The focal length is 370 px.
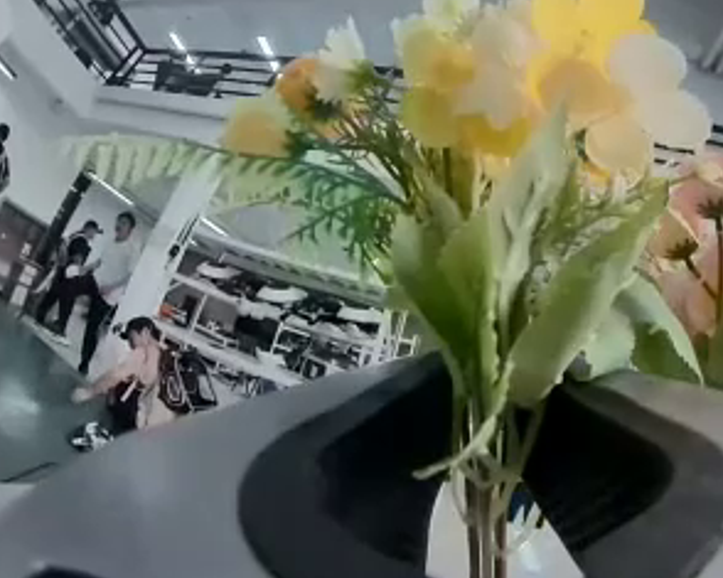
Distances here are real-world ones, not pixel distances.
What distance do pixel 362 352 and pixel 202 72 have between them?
3.739 m

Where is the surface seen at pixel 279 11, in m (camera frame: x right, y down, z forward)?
(-1.412, -3.737, 4.416)

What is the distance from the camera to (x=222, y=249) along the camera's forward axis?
11.486 ft

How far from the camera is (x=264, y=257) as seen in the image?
131.51 inches

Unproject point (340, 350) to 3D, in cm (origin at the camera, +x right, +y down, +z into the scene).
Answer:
(-14.9, 42.7, 274.5)

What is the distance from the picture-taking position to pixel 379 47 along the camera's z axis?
4.363 m

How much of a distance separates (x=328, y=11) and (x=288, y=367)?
14.136 ft

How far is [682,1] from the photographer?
250.6 centimetres

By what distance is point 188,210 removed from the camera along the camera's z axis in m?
3.048

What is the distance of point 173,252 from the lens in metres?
3.052

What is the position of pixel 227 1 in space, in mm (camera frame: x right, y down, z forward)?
(-2175, -3794, 4324)

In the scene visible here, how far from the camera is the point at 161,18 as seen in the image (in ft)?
16.956

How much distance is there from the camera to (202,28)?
5175 mm

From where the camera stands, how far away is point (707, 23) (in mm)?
2374
